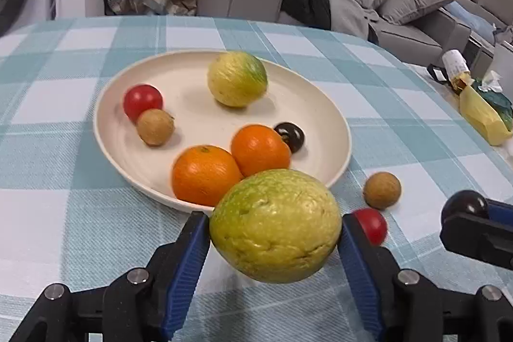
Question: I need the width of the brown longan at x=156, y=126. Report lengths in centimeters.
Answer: About 2.6 cm, judging by the image.

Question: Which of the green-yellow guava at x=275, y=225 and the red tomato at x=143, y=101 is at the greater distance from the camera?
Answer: The more distant is the red tomato.

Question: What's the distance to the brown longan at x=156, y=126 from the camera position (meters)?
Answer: 0.190 m.

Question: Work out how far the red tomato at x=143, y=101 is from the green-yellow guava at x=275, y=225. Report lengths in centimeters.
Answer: Straight line: 15.2 cm.

